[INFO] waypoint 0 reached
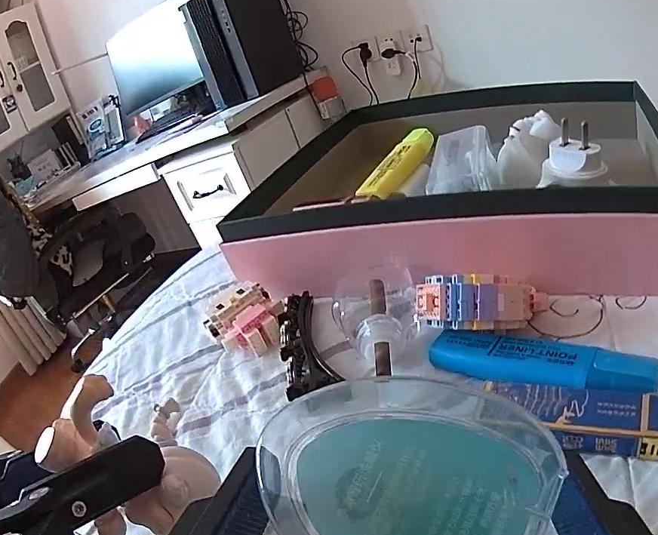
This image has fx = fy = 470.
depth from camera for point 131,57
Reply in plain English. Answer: Looking through the camera, point 131,57 is about 1573 mm away.
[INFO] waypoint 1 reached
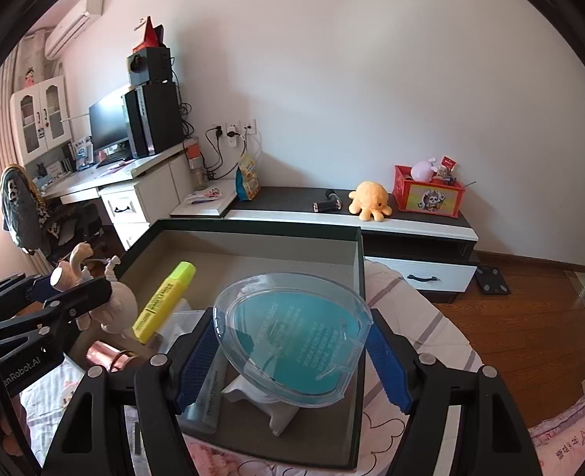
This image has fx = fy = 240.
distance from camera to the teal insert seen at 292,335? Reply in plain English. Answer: Relative to the camera, the teal insert seen at 292,335 sits at a depth of 101 mm.
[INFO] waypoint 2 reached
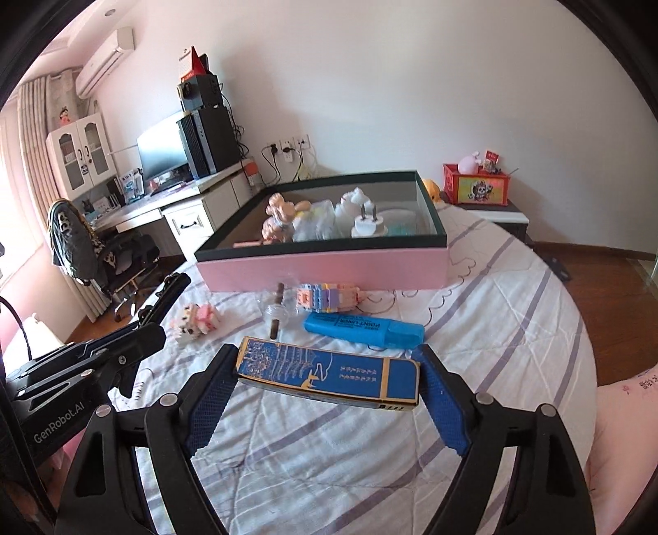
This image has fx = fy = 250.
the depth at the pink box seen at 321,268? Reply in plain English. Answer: The pink box seen at 321,268 sits 247 mm from the camera.
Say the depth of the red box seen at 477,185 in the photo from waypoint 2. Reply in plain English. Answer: The distance between the lens and the red box seen at 477,185 in the photo from waypoint 2 is 1006 mm.
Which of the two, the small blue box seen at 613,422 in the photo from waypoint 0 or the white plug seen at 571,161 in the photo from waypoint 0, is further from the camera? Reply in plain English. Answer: Comparing the small blue box seen at 613,422 in the photo from waypoint 0 with the white plug seen at 571,161 in the photo from waypoint 0, the object at greater depth is the white plug.
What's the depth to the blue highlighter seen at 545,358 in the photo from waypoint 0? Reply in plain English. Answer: Looking through the camera, the blue highlighter seen at 545,358 in the photo from waypoint 0 is about 169 mm away.
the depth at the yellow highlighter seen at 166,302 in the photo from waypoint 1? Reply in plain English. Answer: The yellow highlighter seen at 166,302 in the photo from waypoint 1 is at a depth of 206 mm.
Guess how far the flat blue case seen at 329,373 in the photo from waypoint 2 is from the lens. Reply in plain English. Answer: Looking through the camera, the flat blue case seen at 329,373 in the photo from waypoint 2 is about 97 mm away.
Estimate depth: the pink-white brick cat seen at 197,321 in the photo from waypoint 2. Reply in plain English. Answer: The distance between the camera and the pink-white brick cat seen at 197,321 in the photo from waypoint 2 comes out to 236 mm.
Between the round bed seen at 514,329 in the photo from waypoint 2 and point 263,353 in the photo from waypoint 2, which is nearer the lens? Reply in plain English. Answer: For point 263,353 in the photo from waypoint 2 versus the round bed seen at 514,329 in the photo from waypoint 2, closer to the camera is point 263,353 in the photo from waypoint 2.
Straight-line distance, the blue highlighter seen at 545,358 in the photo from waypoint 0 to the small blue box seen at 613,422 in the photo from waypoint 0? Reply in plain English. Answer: From the blue highlighter seen at 545,358 in the photo from waypoint 0 to the small blue box seen at 613,422 in the photo from waypoint 0 it is 42 mm.
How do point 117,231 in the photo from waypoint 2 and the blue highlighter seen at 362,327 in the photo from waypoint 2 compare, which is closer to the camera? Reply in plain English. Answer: Comparing how far point 117,231 in the photo from waypoint 2 and the blue highlighter seen at 362,327 in the photo from waypoint 2 are from the camera, the nearer is the blue highlighter seen at 362,327 in the photo from waypoint 2.
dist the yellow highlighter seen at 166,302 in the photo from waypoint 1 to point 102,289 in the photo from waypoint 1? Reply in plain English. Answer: Point 102,289 in the photo from waypoint 1 lies at a distance from the yellow highlighter seen at 166,302 in the photo from waypoint 1 of about 92 mm.
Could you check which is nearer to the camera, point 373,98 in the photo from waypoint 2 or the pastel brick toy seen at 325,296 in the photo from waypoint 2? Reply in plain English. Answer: In the depth comparison of point 373,98 in the photo from waypoint 2 and the pastel brick toy seen at 325,296 in the photo from waypoint 2, the closer one is the pastel brick toy seen at 325,296 in the photo from waypoint 2.
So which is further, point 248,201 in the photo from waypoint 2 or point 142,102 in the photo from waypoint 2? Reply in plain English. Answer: Between point 248,201 in the photo from waypoint 2 and point 142,102 in the photo from waypoint 2, the greater distance from the camera belongs to point 142,102 in the photo from waypoint 2.
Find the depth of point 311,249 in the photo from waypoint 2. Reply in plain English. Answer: Point 311,249 in the photo from waypoint 2 is at a depth of 238 mm.
